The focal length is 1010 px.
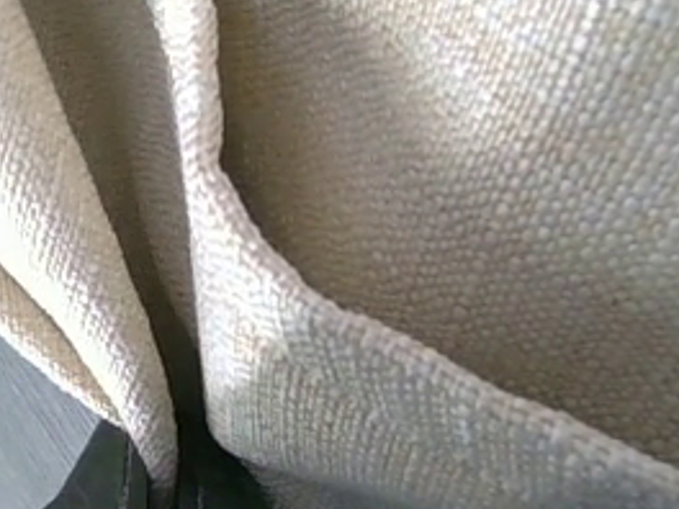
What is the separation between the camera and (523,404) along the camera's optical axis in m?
0.079

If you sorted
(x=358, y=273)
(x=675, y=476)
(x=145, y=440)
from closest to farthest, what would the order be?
(x=675, y=476) < (x=358, y=273) < (x=145, y=440)

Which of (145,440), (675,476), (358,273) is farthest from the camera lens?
(145,440)

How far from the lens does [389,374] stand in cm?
8.4

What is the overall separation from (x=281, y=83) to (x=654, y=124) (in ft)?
0.122

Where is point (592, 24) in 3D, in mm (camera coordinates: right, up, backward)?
(17, 15, -72)

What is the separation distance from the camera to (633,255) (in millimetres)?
77

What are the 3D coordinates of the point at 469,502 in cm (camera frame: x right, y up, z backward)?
(1.1, -2.2, -8.9)

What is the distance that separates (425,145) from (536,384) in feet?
0.073

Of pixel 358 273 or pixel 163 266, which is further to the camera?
pixel 163 266

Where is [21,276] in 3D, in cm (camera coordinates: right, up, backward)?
(-3.6, -0.2, -11.2)

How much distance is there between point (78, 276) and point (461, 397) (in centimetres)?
4.8

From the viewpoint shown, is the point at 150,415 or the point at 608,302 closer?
the point at 608,302

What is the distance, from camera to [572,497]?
0.261 ft

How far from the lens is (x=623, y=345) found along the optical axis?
80mm

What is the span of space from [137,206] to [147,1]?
27 millimetres

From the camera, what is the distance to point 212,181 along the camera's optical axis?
0.094 metres

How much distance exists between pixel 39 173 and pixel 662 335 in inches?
2.53

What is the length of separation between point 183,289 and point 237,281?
2.9 cm

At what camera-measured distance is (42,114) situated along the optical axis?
0.349 feet

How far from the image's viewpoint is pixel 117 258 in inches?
4.48

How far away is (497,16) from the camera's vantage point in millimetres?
77
